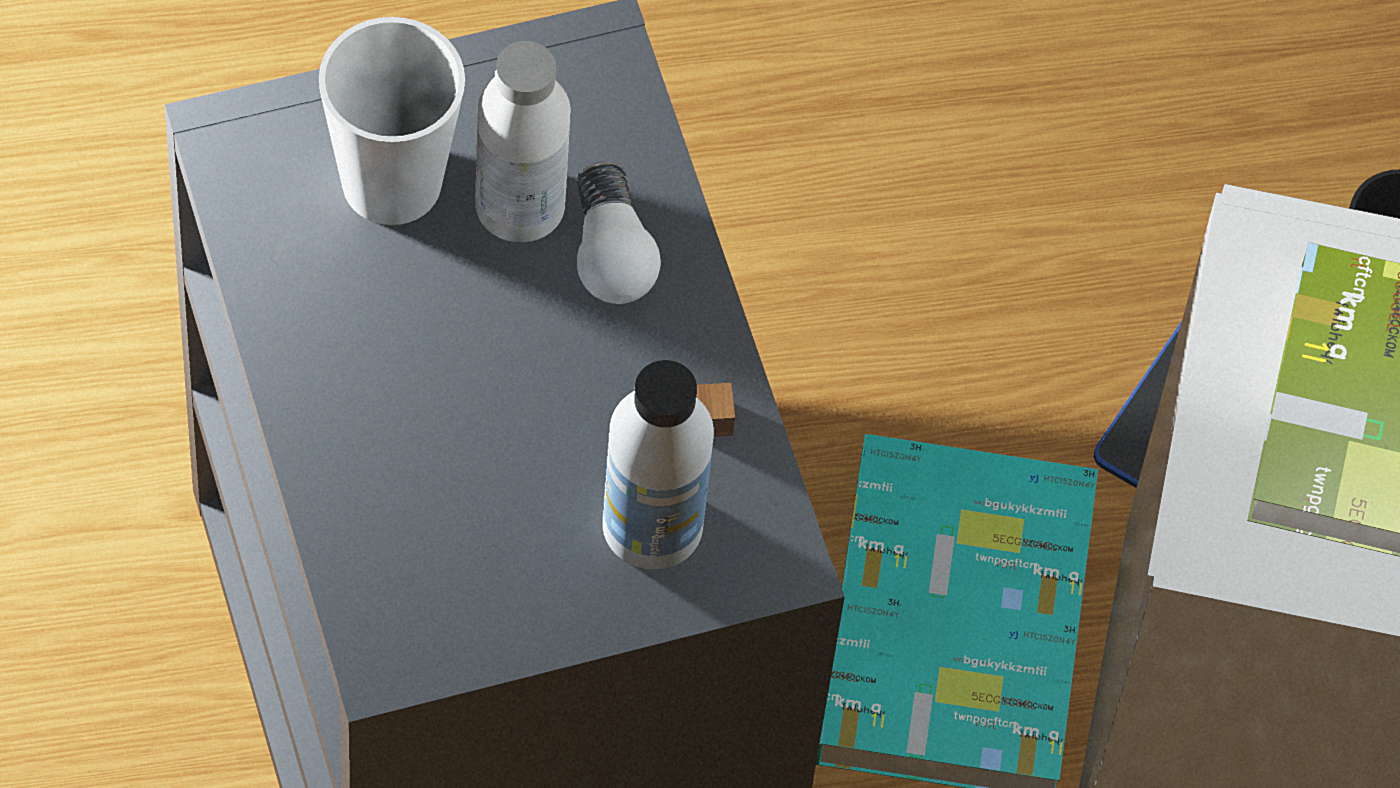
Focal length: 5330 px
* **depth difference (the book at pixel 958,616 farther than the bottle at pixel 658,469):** 1.8 ft
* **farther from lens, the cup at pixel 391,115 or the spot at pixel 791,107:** the spot at pixel 791,107
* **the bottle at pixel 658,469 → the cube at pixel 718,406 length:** 0.4 ft
